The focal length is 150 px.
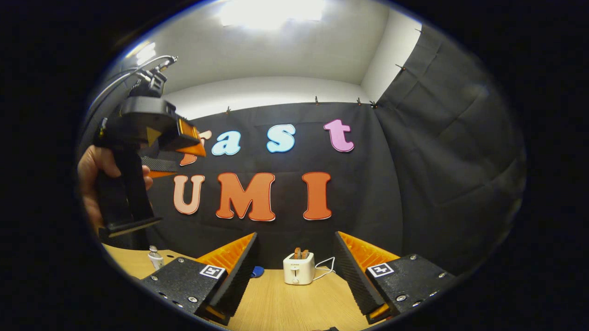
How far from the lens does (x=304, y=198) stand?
768mm

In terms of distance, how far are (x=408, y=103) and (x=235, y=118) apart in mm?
1363

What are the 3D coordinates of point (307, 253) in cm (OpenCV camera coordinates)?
(6.4, 48.1, 59.2)

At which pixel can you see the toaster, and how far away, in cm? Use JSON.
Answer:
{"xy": [299, 268], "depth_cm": 44.2}

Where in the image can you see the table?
(284, 309)

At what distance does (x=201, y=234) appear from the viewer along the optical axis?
684mm

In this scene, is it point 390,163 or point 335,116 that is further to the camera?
point 335,116

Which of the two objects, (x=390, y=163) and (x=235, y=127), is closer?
(x=390, y=163)

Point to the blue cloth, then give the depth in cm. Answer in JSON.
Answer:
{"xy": [257, 271], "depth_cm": 57.7}

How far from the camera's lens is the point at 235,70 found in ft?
6.350

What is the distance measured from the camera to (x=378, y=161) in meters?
0.776

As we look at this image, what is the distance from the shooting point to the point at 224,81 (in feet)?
6.922

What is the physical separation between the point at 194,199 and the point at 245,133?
0.666m

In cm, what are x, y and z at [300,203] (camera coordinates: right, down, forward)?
(2.9, 22.7, 75.7)

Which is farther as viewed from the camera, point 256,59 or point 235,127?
point 256,59

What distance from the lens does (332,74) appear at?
203.6 cm

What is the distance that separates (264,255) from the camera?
0.655 m

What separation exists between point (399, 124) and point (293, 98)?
60.37 inches

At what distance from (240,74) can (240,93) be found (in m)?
0.652

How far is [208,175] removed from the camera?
2.901ft

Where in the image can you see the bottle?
(155, 258)
